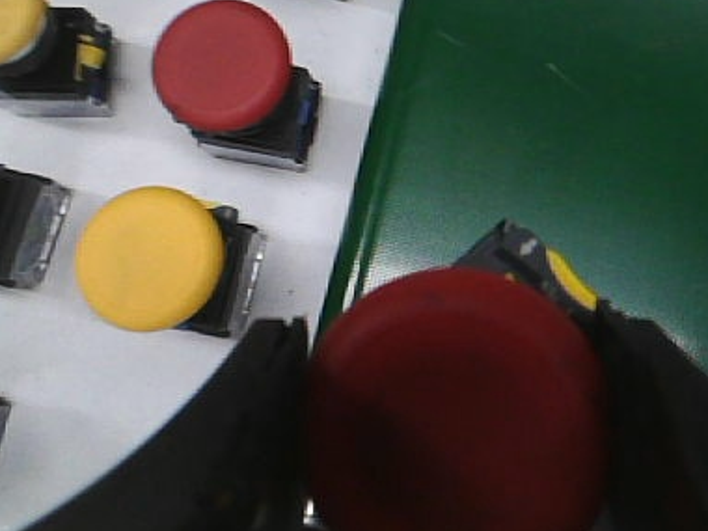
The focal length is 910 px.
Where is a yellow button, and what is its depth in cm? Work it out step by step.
Location: (149, 250)
Edge pixels: (97, 312), (201, 208)
Size in pixels = sqrt((201 - 97)^2 + (312 - 208)^2) = 147 px
Physical size ≈ 3.7 cm
Distance from the camera = focal length * physical size / size in pixels = 910 * 3.7 / 147 = 22.9 cm
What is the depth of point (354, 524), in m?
0.108
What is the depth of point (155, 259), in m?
0.238
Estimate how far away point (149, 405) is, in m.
0.303
